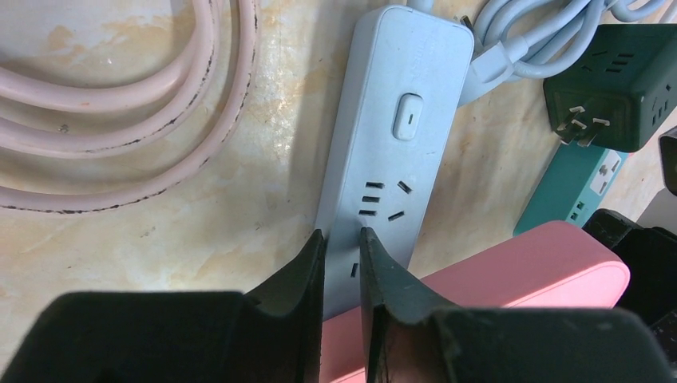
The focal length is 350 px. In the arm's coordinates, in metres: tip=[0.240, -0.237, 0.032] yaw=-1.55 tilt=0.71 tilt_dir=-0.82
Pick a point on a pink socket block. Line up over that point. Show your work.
Pink socket block: pixel (551, 269)
Going straight down, the gripper lands at: (344, 236)
Error right in the image ≈ 0.057 m
Error up in the image ≈ -0.003 m
Image right, in the arm's axes = (cos(yaw), sin(yaw)) = (cos(-1.55), sin(-1.55)) = (0.021, -1.000)
Image up, in the arm's axes = (-sin(yaw), cos(yaw)) = (1.000, 0.021)
Move = error right · image right + error up · image up = 0.057 · (0.021, -1.000) + (-0.003) · (1.000, 0.021) = (-0.002, -0.057) m
Target = tip + move = (0.240, -0.237) + (-0.002, -0.057) = (0.238, -0.294) m
Distance to move = √((-0.002)² + (-0.057)²) = 0.057 m
Lined up before moving (within 0.02 m)? 0.057 ≥ 0.02, so no
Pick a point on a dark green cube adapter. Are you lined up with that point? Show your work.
Dark green cube adapter: pixel (612, 95)
Going straight down, the gripper lands at: (344, 236)
Error right in the image ≈ 0.174 m
Error up in the image ≈ 0.048 m
Image right, in the arm's axes = (cos(yaw), sin(yaw)) = (cos(-1.55), sin(-1.55)) = (0.021, -1.000)
Image up, in the arm's axes = (-sin(yaw), cos(yaw)) = (1.000, 0.021)
Move = error right · image right + error up · image up = 0.174 · (0.021, -1.000) + 0.048 · (1.000, 0.021) = (0.052, -0.173) m
Target = tip + move = (0.240, -0.237) + (0.052, -0.173) = (0.292, -0.410) m
Distance to move = √(0.052² + (-0.173)²) = 0.181 m
Lined up (within 0.02 m)? 0.181 ≥ 0.02, so no
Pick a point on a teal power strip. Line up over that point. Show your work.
Teal power strip: pixel (583, 167)
Going straight down, the gripper lands at: (344, 236)
Error right in the image ≈ 0.215 m
Error up in the image ≈ -0.010 m (as if seen from straight overhead; perspective puts the point's pixel above the landing spot)
Image right, in the arm's axes = (cos(yaw), sin(yaw)) = (cos(-1.55), sin(-1.55)) = (0.021, -1.000)
Image up, in the arm's axes = (-sin(yaw), cos(yaw)) = (1.000, 0.021)
Move = error right · image right + error up · image up = 0.215 · (0.021, -1.000) + (-0.010) · (1.000, 0.021) = (-0.005, -0.215) m
Target = tip + move = (0.240, -0.237) + (-0.005, -0.215) = (0.235, -0.452) m
Distance to move = √((-0.005)² + (-0.215)²) = 0.215 m
Lined up before moving (within 0.02 m)? 0.215 ≥ 0.02, so no
